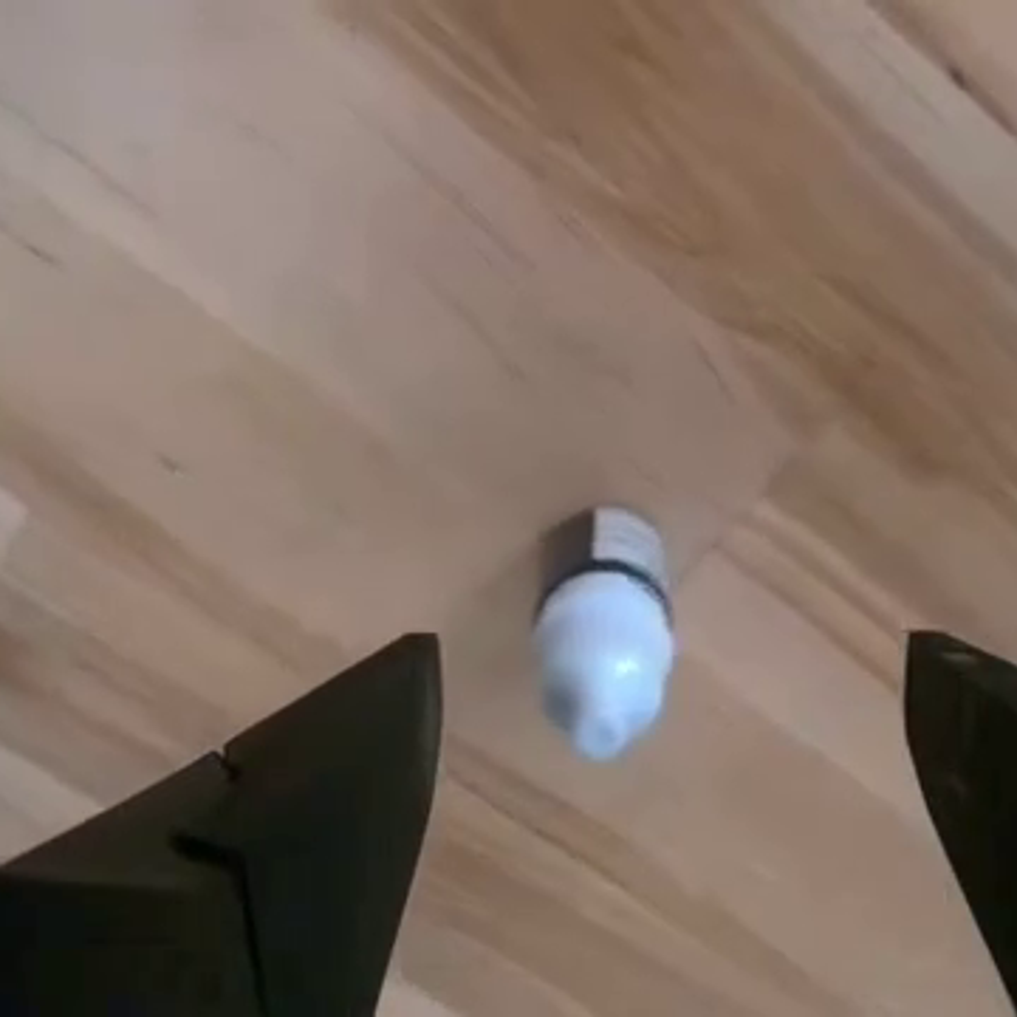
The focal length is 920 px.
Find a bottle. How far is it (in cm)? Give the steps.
Position in the image: (603, 637)
Edge pixels: (535, 641), (669, 626)
Span in the image = √((669 − 535)² + (641 − 626)²) = 135 px
Actual span ≈ 1.7 cm
Depth = focal length × actual span / span in the image = 920 × 1.7 / 135 = 11.6 cm
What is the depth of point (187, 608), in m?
0.149
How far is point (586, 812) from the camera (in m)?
0.160
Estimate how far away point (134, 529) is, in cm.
14.4
